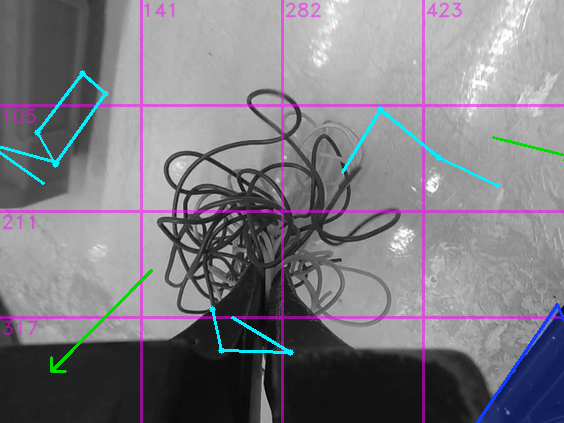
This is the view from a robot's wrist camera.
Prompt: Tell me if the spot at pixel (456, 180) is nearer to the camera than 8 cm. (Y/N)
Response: N.

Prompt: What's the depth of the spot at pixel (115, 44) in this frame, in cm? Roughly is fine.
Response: 20

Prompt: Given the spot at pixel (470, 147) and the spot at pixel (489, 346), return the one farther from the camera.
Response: spot at pixel (489, 346)

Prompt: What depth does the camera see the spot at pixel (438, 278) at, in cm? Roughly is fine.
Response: 21

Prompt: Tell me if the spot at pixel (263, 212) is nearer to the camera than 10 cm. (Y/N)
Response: N.

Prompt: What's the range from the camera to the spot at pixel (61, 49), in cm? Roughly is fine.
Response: 18

